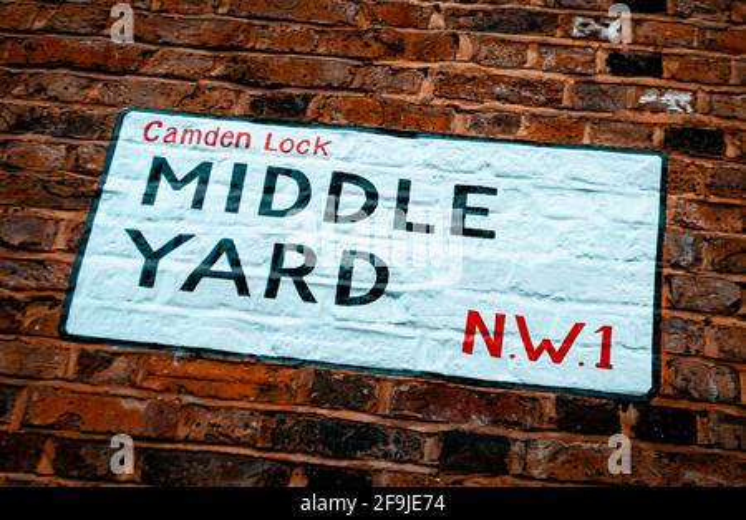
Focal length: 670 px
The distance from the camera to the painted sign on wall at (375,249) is 98 cm.
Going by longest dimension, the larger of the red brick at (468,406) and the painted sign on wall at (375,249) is the painted sign on wall.
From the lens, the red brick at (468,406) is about 93 cm away.
